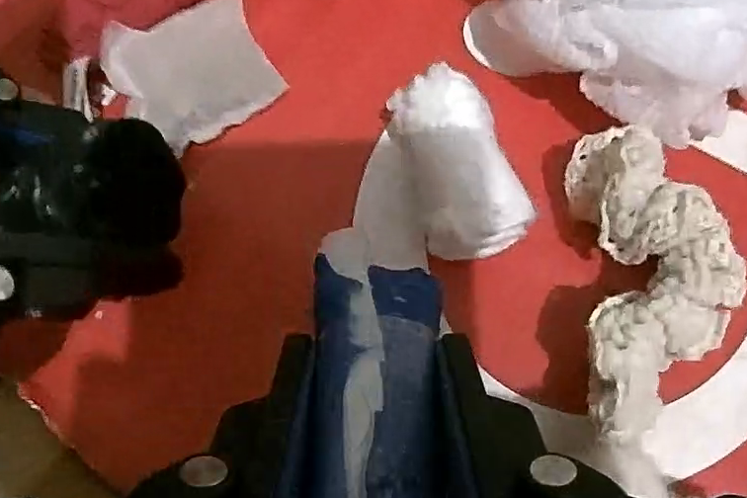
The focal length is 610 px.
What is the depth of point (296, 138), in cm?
18.2
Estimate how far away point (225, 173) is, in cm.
18.0
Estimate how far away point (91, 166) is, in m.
0.13
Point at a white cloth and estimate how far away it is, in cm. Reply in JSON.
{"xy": [196, 74], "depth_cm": 18.1}
